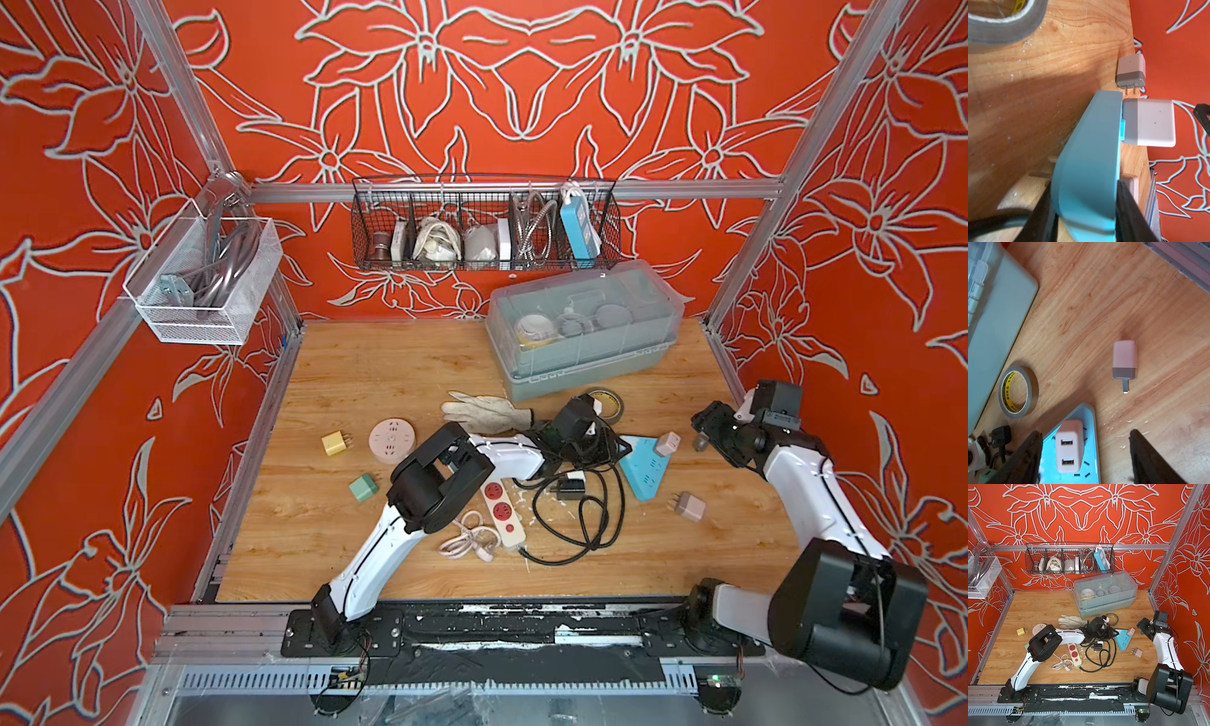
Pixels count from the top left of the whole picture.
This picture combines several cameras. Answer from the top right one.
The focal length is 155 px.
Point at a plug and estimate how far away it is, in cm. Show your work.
Location: (1148, 122)
Opposite edges: (1124, 121), (1175, 123)
Span in the image = √((1175 − 1124)² + (123 − 121)²) = 51 px
Real span ≈ 5.2 cm
Depth = focal length × real span ÷ span in the image = 155 × 5.2 ÷ 51 = 15.8 cm
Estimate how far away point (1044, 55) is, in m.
0.123
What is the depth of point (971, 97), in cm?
7.9
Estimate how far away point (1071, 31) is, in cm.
15.7
